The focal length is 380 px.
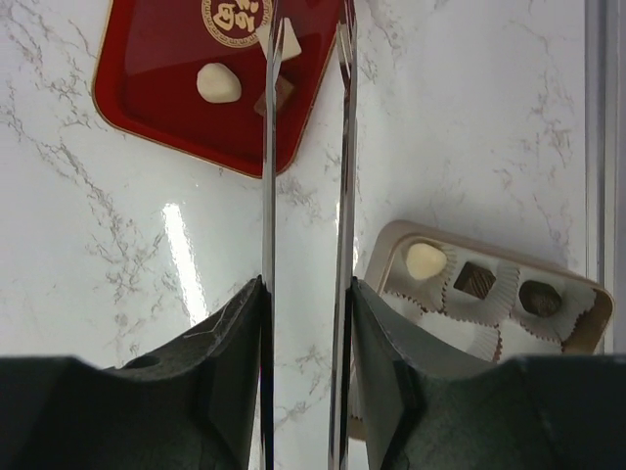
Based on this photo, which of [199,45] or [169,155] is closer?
[199,45]

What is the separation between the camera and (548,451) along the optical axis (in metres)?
0.032

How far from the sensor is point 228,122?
31.8cm

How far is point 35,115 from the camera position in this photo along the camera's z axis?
318mm

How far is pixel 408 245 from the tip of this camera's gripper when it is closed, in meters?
0.197

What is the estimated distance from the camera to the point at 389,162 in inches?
12.86

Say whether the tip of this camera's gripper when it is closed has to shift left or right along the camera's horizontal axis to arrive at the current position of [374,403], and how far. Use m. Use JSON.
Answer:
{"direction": "right", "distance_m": 0.018}

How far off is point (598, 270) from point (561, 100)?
6.28 inches

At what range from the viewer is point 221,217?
0.337 metres

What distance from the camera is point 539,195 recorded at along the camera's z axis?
333mm

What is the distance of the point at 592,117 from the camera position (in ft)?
1.047

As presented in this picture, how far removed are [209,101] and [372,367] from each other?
0.273m

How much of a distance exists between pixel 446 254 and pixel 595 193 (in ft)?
0.479

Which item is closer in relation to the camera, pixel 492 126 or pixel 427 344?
pixel 427 344

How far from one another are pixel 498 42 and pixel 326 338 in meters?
0.293

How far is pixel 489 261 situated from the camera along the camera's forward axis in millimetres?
334

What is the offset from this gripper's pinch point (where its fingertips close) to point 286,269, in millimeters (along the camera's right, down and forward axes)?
(-21, 10, 199)

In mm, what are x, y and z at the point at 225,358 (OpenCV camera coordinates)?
(-18, 26, 81)

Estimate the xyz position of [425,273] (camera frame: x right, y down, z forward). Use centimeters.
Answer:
(9.8, 3.2, 32.7)

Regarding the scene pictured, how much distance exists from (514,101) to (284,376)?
0.322 m

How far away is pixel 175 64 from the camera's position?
308 mm

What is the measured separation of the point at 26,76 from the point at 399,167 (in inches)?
12.54

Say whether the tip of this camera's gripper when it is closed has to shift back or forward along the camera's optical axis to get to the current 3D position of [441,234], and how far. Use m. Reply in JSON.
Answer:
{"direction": "forward", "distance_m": 0.162}

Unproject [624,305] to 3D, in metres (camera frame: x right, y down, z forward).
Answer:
(0.318, 0.070, 0.384)
